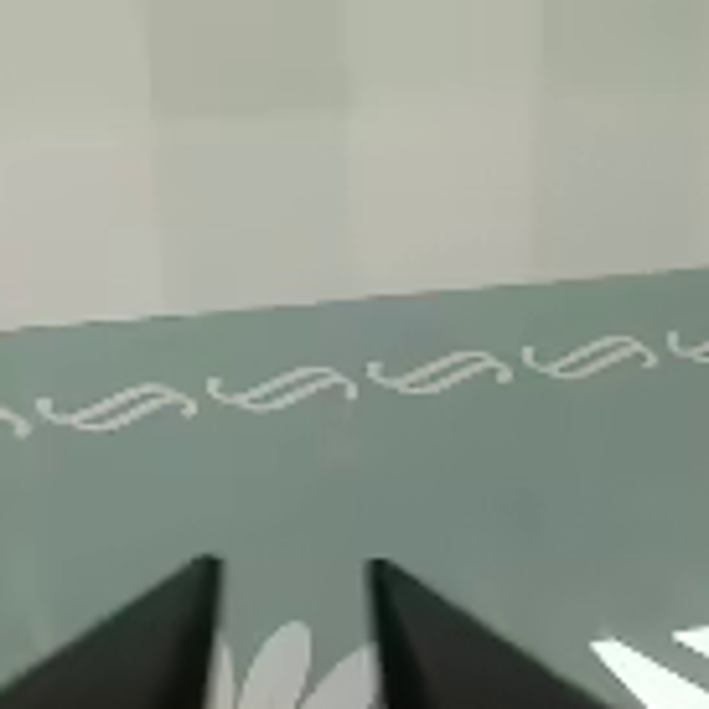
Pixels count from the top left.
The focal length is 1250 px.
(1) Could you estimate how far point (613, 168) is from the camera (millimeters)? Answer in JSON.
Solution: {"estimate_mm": 268}
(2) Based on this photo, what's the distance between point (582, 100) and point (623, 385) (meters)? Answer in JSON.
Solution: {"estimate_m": 0.065}
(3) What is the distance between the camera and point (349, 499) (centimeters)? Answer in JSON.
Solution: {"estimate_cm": 27.6}
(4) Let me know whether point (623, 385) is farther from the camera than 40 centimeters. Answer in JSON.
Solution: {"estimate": false}
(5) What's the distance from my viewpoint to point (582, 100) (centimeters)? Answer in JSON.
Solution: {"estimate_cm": 26.3}
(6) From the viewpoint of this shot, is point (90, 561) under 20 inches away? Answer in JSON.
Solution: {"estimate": true}
